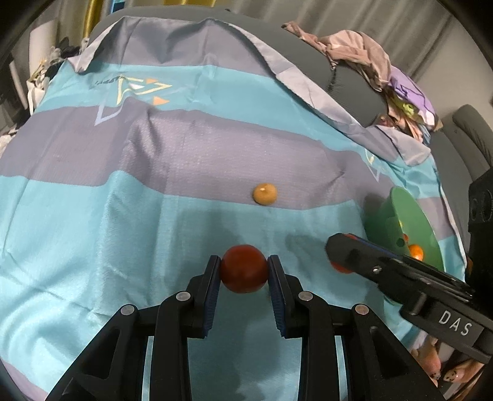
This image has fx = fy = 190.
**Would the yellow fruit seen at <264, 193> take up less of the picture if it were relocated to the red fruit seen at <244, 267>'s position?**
no

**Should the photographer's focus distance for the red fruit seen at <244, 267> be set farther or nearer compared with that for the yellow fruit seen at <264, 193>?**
nearer

